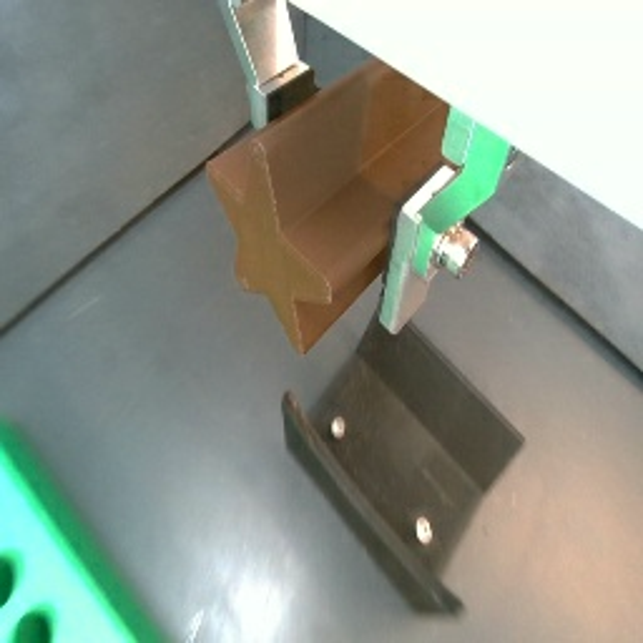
Tell which is farther away: the spot at pixel (639, 375) or the spot at pixel (275, 76).
Answer:
spot at pixel (639, 375)
I want to know how far the spot at pixel (621, 219) is from the camera. [inches] Just the number.
Answer:
12.0
The spot at pixel (275, 76) to the spot at pixel (59, 435), how far in inches? Just the number.
Answer:
10.2
Check whether the distance from the camera to the spot at pixel (546, 413) is below 8 inches.
Answer:
No.
What distance separates the spot at pixel (59, 435) from the camera in inches? Just the number.
Answer:
11.2
Determine whether the spot at pixel (76, 410) or the spot at pixel (367, 172) is closer to the camera.
Answer:
spot at pixel (367, 172)
